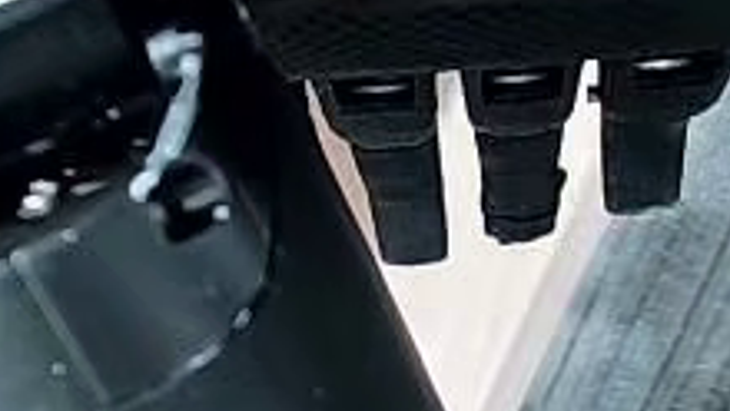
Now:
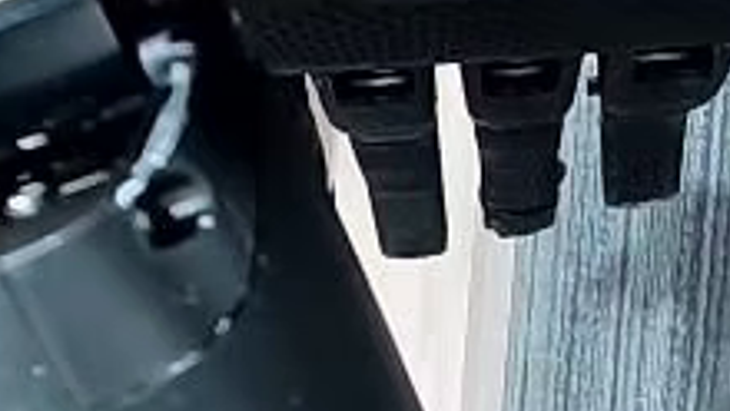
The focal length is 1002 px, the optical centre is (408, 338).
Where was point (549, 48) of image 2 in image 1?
on the gripper
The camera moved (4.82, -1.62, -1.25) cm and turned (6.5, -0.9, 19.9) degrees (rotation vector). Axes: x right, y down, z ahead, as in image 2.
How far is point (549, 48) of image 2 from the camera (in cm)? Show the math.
Match in image 1: it moves with the camera, so can't triangulate
Estimated depth ≈ 7.1 cm
